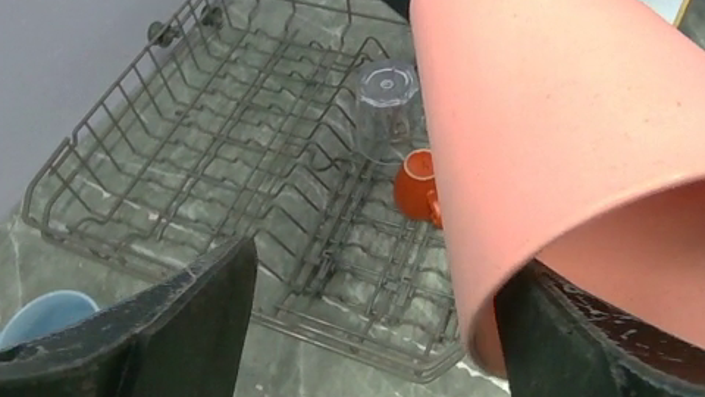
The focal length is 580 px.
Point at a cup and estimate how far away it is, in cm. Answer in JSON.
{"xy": [53, 310], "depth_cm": 50.5}
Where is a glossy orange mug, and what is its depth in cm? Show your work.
Position in the image: (416, 188)
Edge pixels: (409, 154), (419, 219)
Size in the image = sqrt((419 - 409)^2 + (219 - 154)^2) = 66 px
Actual size: about 6.8 cm
Depth = focal length * actual size / size in the image = 580 * 6.8 / 66 = 59.8 cm
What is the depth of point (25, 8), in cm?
58.7
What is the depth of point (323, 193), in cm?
64.0
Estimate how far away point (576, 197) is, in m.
0.10
